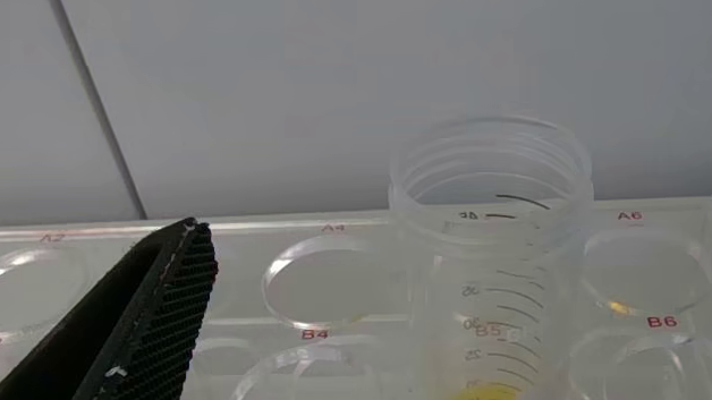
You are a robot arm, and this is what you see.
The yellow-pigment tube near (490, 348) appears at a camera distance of 14.9 centimeters.
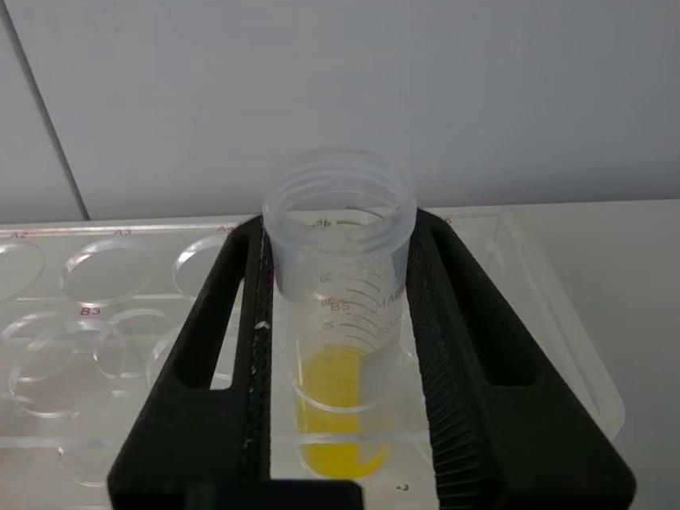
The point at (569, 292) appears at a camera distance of 25.2 centimeters.
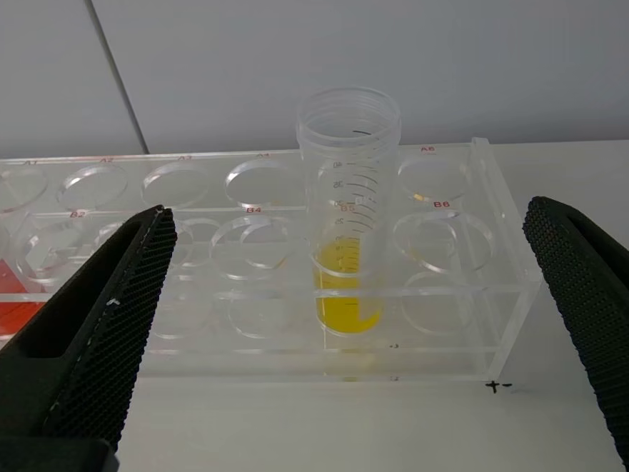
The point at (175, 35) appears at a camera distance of 28.6 centimeters.
